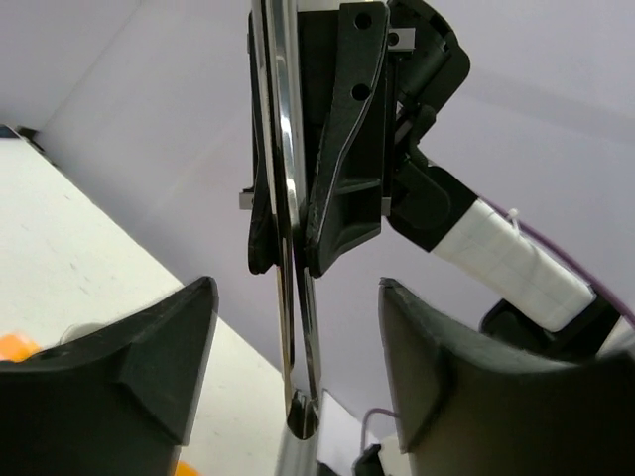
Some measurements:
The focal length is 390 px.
How much extra depth does the point at (503, 285) have over the point at (474, 394)? (in centimeters) Answer in JSON.
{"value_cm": 29.2}
depth of the point at (491, 246)
(in centimeters) Answer in JSON.
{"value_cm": 32.8}
Find the distance between the point at (512, 46) and the camera. (in centimeters) Answer in JSON.
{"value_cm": 62.3}
Depth-wise, which is further back, the point at (390, 428) or the point at (180, 437)? Answer in JSON.
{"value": "point at (390, 428)"}
For the log: distance between the point at (180, 437) and the point at (390, 428)? (in centimeters) Answer in JSON.
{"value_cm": 82.3}
